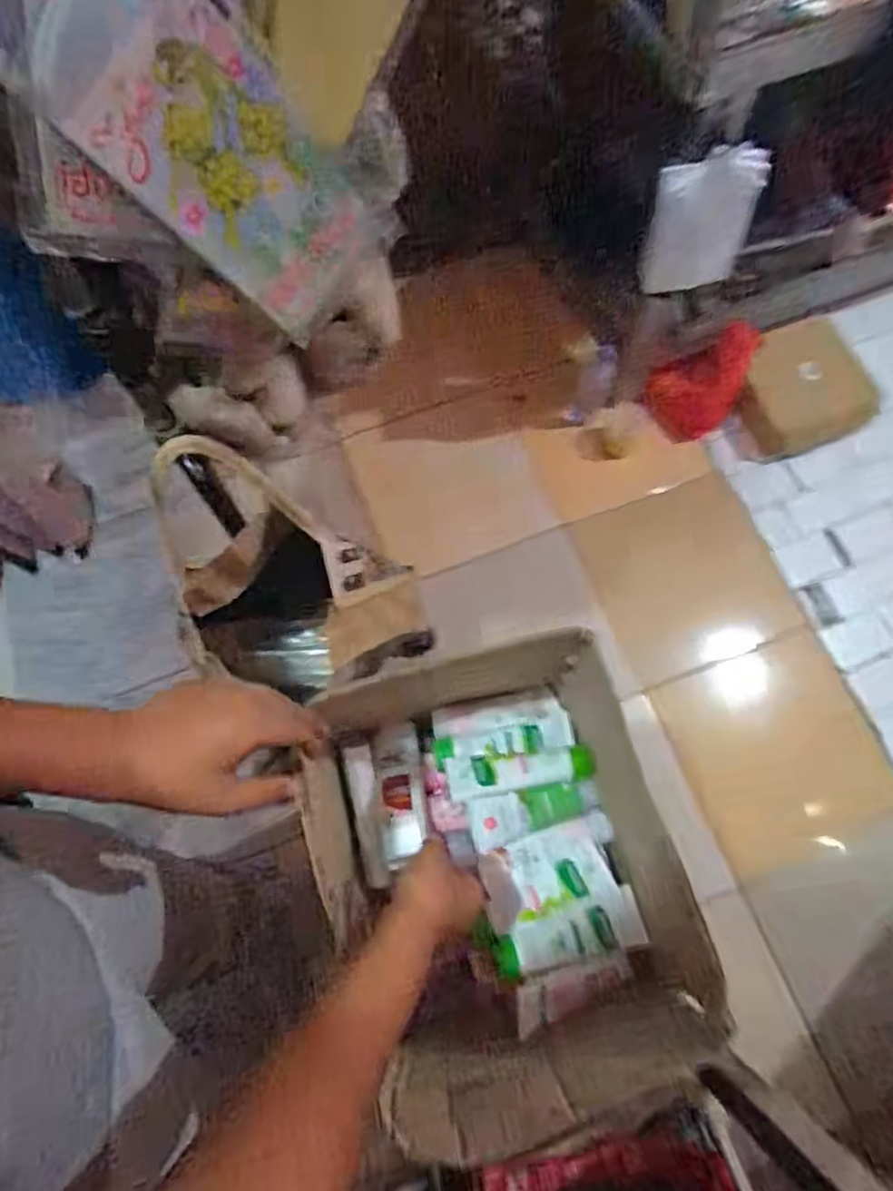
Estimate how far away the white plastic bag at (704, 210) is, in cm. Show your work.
Endpoints: (720, 145), (686, 291)
True span ≈ 25.4 cm
Span in pixels = √((720 − 686)² + (291 − 145)²) = 150 px
Focal length ≈ 680 px
Depth = focal length × true span / span in pixels = 680 × 25.4 / 150 = 115.1 cm
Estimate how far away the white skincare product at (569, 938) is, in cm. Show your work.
Endpoints: (495, 963), (641, 914)
True span ≈ 15.8 cm
Span in pixels = √((641 − 495)² + (963 − 914)²) = 154 px
Depth = focal length × true span / span in pixels = 680 × 15.8 / 154 = 69.8 cm
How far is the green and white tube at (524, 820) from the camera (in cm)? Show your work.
Endpoints: (469, 829), (597, 792)
True span ≈ 14.8 cm
Span in pixels = √((597 − 469)² + (829 − 792)²) = 133 px
Depth = focal length × true span / span in pixels = 680 × 14.8 / 133 = 75.7 cm
